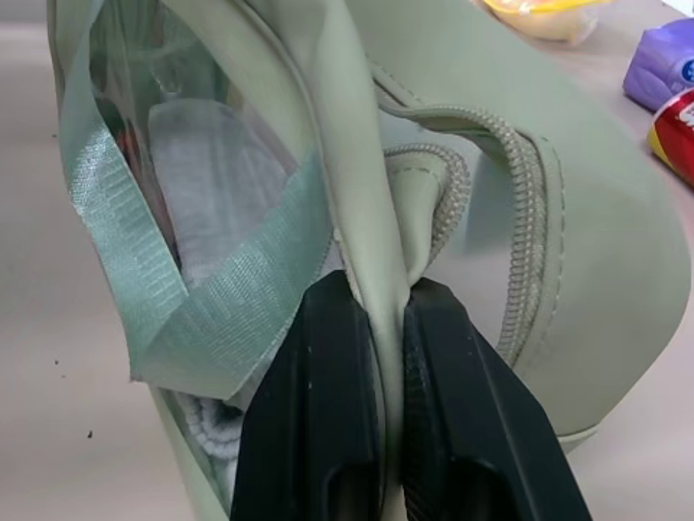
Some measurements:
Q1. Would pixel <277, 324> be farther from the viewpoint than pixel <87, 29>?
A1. No.

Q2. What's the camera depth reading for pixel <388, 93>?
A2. 4.2 inches from the camera.

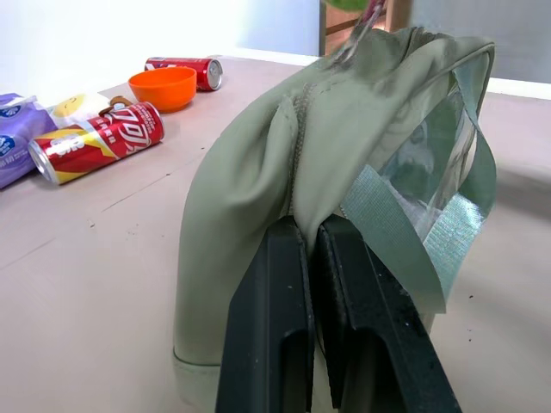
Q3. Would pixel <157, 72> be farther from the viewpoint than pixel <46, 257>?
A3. Yes.

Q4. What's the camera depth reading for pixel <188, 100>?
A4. 21.0 inches from the camera.

